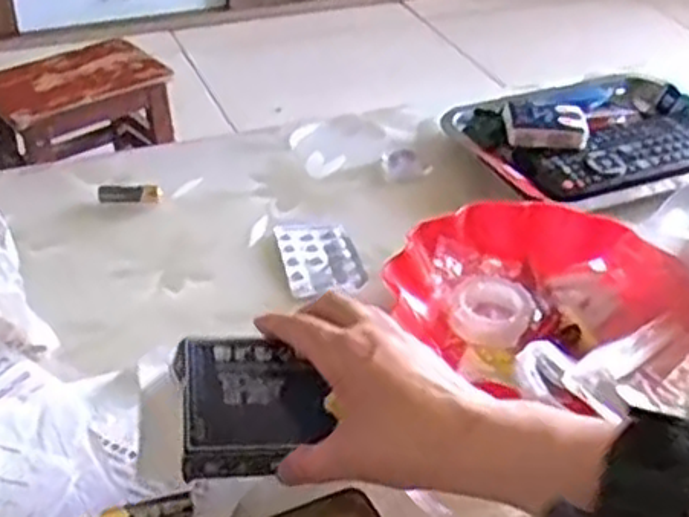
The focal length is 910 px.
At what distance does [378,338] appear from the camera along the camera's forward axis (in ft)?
1.467

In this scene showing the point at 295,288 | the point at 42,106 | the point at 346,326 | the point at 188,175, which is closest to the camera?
the point at 346,326

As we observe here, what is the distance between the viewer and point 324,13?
237.8 centimetres

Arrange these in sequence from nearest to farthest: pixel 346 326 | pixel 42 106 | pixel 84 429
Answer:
pixel 346 326
pixel 84 429
pixel 42 106

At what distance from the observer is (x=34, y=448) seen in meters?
0.511

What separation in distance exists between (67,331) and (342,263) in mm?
200

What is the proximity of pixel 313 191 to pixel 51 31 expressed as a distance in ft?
5.173

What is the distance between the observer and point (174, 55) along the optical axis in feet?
6.855

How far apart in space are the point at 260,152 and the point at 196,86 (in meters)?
1.322

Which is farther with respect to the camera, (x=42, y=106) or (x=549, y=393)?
(x=42, y=106)

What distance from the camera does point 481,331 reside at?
1.973 feet

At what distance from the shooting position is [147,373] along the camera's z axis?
0.499 metres

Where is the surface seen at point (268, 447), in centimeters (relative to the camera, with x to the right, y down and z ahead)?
(-3.9, 9.6, 46.6)

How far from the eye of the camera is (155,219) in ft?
2.322

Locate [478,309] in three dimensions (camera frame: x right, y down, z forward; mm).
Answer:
(93, 35, 632)

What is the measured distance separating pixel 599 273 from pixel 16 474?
39.8 centimetres

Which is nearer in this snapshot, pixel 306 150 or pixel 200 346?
pixel 200 346

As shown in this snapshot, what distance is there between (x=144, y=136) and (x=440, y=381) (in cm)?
122.3

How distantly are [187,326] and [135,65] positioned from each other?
91.9cm

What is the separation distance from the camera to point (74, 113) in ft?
4.434

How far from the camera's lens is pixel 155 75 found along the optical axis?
1366mm

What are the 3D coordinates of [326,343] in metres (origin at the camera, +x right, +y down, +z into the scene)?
(-0.009, 0.042, 0.456)

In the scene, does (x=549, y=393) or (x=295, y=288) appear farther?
(x=295, y=288)
